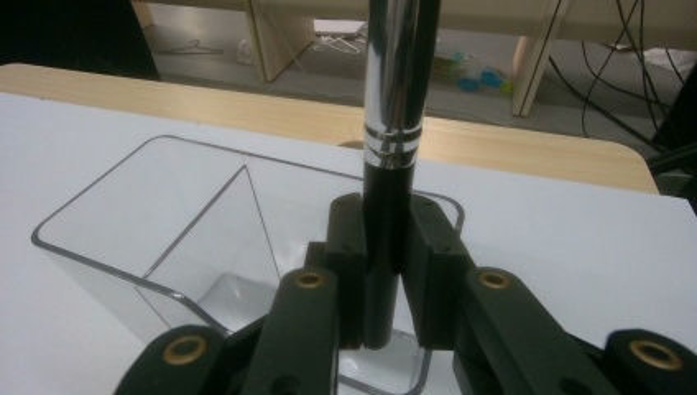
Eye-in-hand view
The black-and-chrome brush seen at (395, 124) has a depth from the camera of 0.06m.
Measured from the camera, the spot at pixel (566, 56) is 1.86m away.
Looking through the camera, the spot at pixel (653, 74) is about 1.67m away.
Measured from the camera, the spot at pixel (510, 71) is 1.78m away.
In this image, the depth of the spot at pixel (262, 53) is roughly 1.68m.
